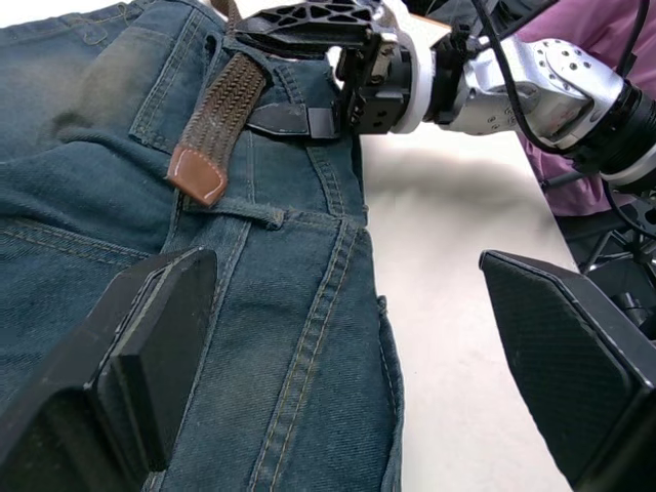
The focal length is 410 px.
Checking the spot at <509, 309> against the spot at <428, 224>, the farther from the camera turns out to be the spot at <428, 224>.
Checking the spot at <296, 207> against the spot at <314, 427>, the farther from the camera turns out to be the spot at <296, 207>.
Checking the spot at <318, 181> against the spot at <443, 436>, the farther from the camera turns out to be the spot at <318, 181>.
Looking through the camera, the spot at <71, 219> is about 21cm away.
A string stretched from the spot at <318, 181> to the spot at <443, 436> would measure 16cm.
